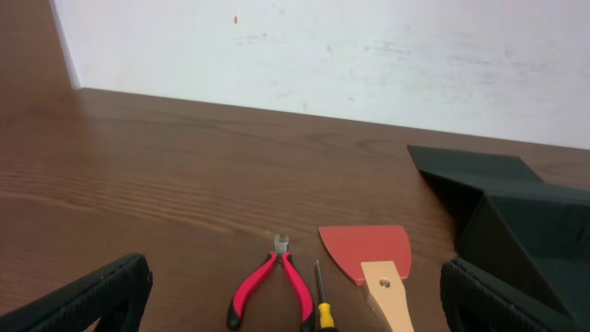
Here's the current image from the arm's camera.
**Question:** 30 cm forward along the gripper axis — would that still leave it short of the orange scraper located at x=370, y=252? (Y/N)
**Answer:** N

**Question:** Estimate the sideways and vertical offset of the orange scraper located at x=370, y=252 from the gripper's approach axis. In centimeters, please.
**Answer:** 7.4 cm to the right, 14.1 cm down

